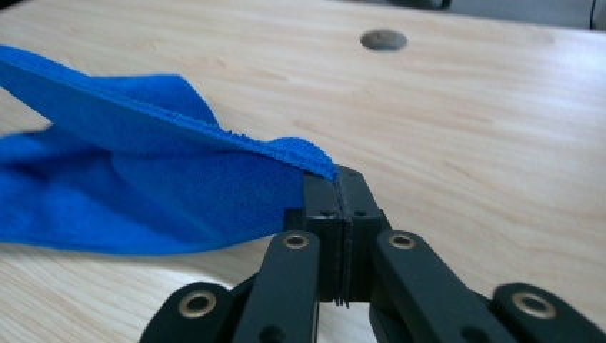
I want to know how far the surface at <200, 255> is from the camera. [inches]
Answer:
About 7 inches from the camera.
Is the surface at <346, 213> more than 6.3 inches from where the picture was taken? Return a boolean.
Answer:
False
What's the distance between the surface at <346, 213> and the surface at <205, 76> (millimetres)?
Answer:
The distance is about 275 millimetres.
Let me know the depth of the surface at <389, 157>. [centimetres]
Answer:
Approximately 22 centimetres.
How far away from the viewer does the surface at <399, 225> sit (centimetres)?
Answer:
Looks like 19 centimetres.
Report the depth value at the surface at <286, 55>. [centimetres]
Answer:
Roughly 33 centimetres.
